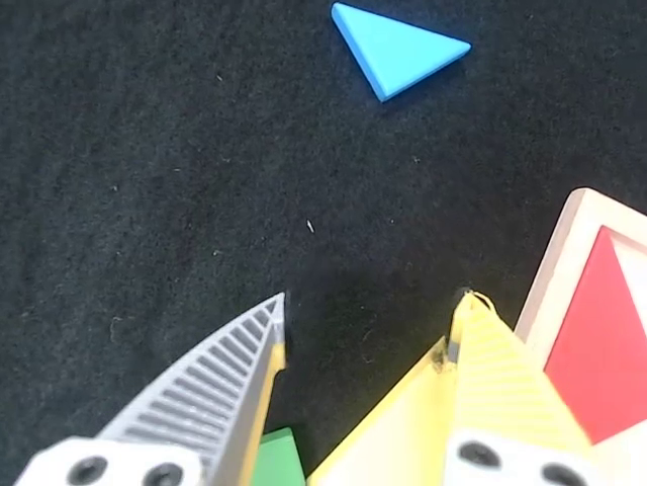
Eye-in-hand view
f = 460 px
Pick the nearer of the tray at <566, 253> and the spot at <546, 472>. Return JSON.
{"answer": "spot at <546, 472>"}

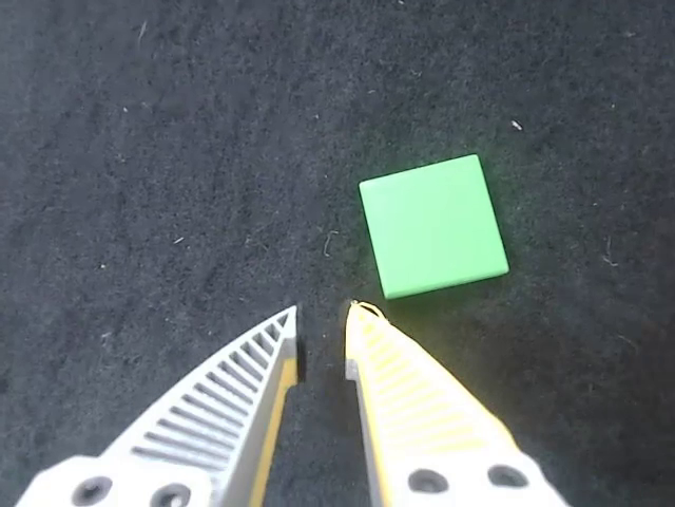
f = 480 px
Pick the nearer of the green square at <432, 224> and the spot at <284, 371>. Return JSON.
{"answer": "spot at <284, 371>"}

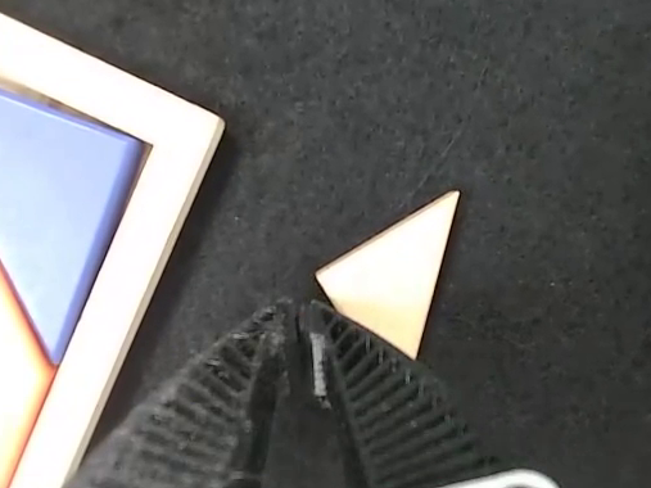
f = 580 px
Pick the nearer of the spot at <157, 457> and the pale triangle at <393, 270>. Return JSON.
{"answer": "spot at <157, 457>"}

